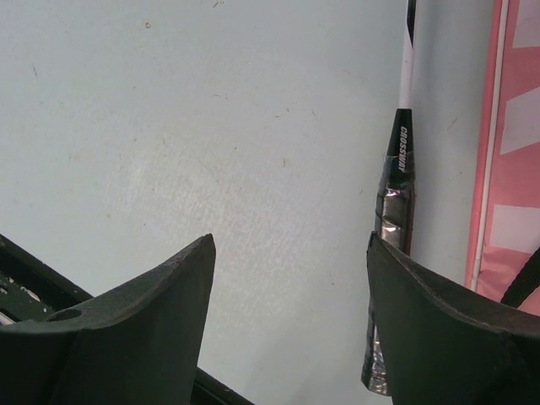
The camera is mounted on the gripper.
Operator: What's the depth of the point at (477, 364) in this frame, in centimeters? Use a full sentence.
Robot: The depth of the point at (477, 364) is 5.9 cm.
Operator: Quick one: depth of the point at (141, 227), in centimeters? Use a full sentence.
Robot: Seen from the camera, the point at (141, 227) lies at a depth of 32.2 cm.
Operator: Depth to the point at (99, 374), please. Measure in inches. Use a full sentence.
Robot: From the viewpoint of this photo, the point at (99, 374) is 2.5 in away.
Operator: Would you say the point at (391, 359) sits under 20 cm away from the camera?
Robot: Yes
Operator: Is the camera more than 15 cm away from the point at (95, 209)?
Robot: Yes
